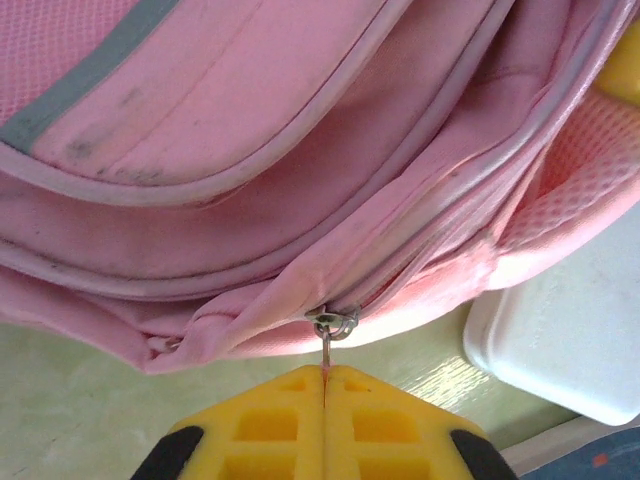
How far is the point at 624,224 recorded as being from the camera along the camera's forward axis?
0.613 feet

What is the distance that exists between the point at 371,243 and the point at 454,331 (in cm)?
13.0

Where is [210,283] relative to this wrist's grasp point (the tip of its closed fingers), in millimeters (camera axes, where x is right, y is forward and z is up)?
(-31, 12, 18)

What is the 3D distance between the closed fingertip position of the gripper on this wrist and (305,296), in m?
0.017

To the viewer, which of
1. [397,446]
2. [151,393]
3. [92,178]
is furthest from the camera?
[151,393]

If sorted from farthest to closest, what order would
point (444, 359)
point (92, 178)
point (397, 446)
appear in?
point (444, 359), point (92, 178), point (397, 446)

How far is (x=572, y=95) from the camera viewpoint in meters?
0.090

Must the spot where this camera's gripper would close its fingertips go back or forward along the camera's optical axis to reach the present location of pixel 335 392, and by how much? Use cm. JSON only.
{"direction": "back", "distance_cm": 1.9}

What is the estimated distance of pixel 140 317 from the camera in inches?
4.45

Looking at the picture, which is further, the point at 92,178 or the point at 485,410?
the point at 485,410

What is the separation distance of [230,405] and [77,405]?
0.462 ft

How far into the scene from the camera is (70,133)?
3.73 inches

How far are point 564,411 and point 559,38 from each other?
19.5 cm

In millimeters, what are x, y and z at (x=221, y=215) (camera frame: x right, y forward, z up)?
(-28, 111, 7)

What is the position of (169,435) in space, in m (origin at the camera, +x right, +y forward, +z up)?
(-0.024, 0.062, -0.031)

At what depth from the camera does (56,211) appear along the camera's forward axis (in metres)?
0.109

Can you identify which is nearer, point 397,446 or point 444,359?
point 397,446

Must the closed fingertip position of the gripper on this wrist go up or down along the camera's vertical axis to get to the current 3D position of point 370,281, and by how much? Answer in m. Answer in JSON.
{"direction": "up", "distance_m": 0.019}

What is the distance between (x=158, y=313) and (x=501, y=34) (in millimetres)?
120

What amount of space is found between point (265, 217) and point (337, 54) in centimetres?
4.7

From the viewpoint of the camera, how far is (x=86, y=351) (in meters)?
0.172

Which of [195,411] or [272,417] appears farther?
[195,411]

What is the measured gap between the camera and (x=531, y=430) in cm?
20.6

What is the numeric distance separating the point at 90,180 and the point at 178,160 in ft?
0.071

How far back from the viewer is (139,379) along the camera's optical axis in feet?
0.576

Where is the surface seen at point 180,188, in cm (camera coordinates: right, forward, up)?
(-3.4, 9.7, 1.3)

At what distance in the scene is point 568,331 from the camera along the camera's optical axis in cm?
18.6
